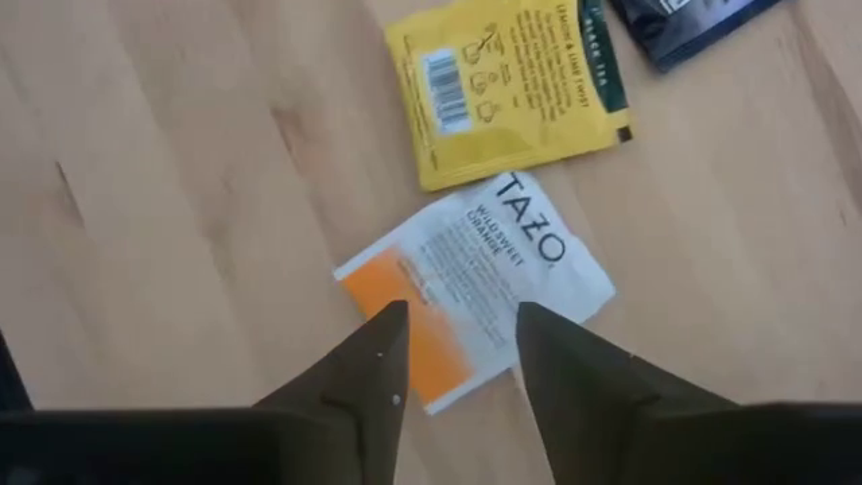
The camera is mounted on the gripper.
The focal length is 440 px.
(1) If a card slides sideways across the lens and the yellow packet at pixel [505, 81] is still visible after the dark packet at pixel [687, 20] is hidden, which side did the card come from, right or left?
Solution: right
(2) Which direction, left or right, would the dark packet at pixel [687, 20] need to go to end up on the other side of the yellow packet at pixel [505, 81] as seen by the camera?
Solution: left
